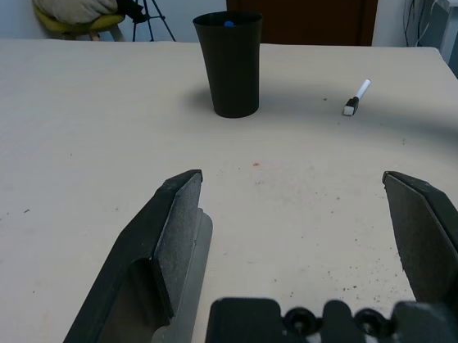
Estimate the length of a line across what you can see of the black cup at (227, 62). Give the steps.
Actual span ~ 12.9 cm
Opposite edges: (227, 11), (227, 117)
Span in pixels = 117 - 11 = 106 px
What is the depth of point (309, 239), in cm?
23.7
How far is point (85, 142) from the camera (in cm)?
37.0
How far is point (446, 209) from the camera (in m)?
0.086
